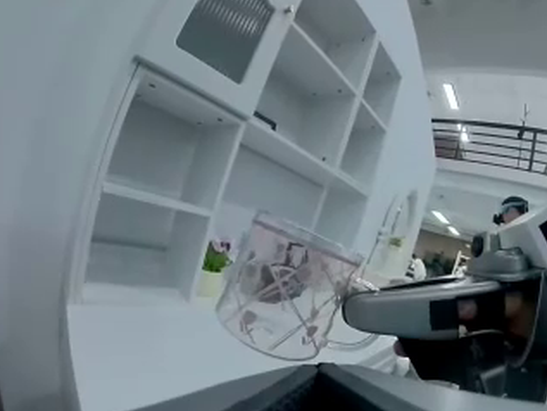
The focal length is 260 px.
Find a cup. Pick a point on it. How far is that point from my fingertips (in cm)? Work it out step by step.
Where the fingertips would meet: at (328, 350), depth ≈ 11.0 cm
Cup: at (282, 289), depth ≈ 15.2 cm
Ahead = object depth − fingertip depth = 15.2 − 11.0 = 4.2 cm
Right of the fingertips ≈ -2.5 cm
Down from the fingertips ≈ -1.8 cm
Distance = √(ahead² + right² + down²) = √(4.2² + (-2.5)² + (-1.8)²) = 5.2 cm
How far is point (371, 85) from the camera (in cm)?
119.1
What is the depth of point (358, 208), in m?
1.210
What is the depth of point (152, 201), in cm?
50.3
